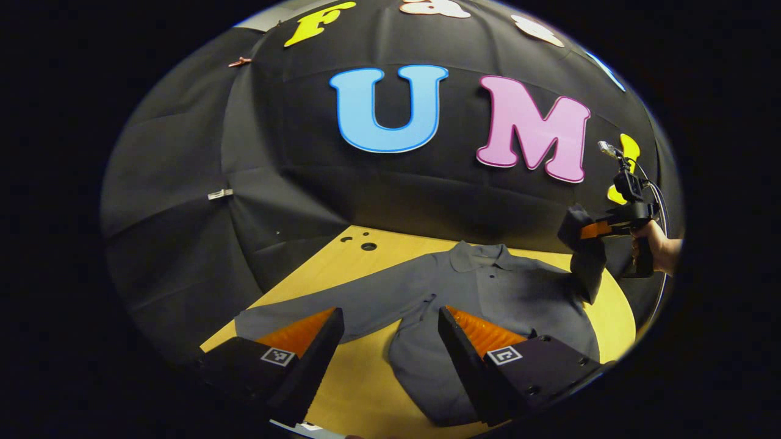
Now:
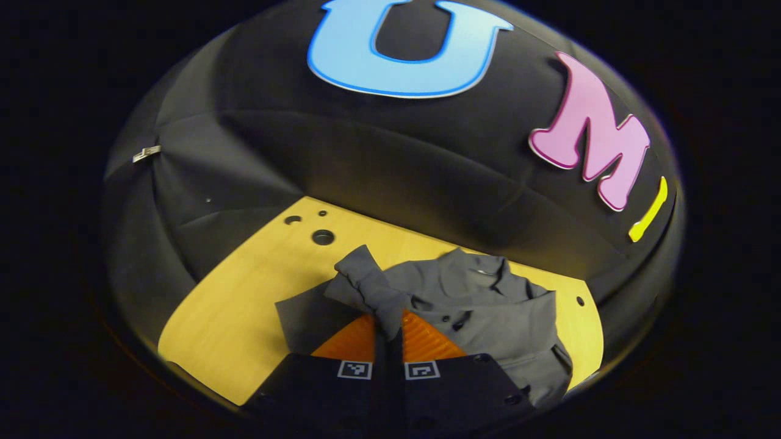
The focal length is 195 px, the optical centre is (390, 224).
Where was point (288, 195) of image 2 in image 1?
[339, 225]
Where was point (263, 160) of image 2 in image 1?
[317, 201]
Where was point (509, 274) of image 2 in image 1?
[508, 255]
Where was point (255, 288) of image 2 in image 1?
[328, 276]
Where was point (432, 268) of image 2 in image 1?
[444, 256]
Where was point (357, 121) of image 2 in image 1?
[378, 170]
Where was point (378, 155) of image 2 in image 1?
[395, 188]
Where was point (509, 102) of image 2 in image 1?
[458, 139]
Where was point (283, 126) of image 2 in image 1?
[331, 177]
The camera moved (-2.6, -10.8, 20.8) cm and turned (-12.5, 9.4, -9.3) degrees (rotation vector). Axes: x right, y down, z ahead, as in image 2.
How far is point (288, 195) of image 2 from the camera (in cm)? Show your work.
Match in image 1: (339, 225)
Lens distortion: too large to triangulate
Depth ≈ 49.1 cm
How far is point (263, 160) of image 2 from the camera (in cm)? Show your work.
Match in image 1: (317, 201)
Lens distortion: too large to triangulate
Depth ≈ 39.9 cm
